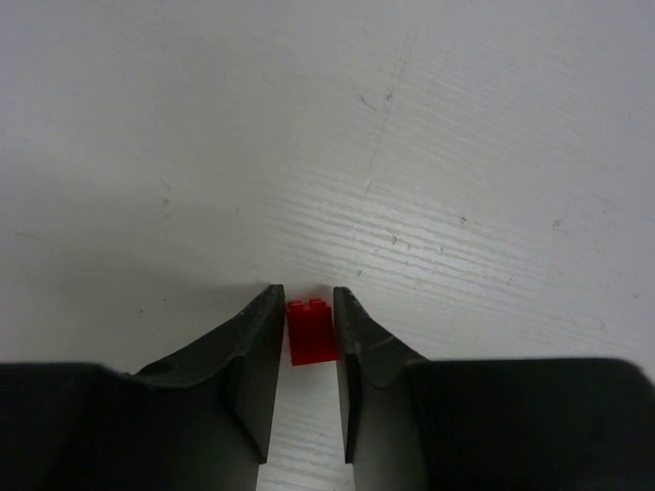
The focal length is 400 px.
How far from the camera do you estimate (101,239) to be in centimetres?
14.4

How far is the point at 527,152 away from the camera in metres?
0.17

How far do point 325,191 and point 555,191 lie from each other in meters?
0.10

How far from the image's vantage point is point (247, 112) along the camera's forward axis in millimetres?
152

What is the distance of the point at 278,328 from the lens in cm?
13.6

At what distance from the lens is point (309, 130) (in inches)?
6.17

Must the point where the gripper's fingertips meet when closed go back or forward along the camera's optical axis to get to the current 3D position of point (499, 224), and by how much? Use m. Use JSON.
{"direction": "forward", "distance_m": 0.022}

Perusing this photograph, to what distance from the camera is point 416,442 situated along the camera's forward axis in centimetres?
4.2

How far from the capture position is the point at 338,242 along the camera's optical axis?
0.16 meters

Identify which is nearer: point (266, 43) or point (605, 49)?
point (266, 43)

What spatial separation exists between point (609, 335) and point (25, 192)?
0.25 m

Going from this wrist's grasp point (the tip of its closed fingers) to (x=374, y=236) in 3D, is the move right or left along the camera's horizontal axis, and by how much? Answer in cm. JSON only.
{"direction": "right", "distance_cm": 2.4}

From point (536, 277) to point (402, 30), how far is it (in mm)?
120

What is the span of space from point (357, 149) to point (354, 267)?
1.85 inches

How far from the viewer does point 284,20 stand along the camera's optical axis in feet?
0.51

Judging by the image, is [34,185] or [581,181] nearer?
[34,185]

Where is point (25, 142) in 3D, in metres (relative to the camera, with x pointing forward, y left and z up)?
(0.139, 0.107, 0.038)

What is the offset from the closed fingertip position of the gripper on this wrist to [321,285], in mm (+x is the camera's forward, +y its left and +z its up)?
(8, -3, 3)

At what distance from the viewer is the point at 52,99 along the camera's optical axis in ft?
0.46

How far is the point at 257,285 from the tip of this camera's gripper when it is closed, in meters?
0.02

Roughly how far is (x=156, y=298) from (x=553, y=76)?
0.19m

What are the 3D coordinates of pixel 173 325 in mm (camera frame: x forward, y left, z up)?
(148, 58, -28)

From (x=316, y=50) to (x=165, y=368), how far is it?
13.3 cm

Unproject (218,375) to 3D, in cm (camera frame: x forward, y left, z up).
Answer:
(6.9, 1.9, -2.2)
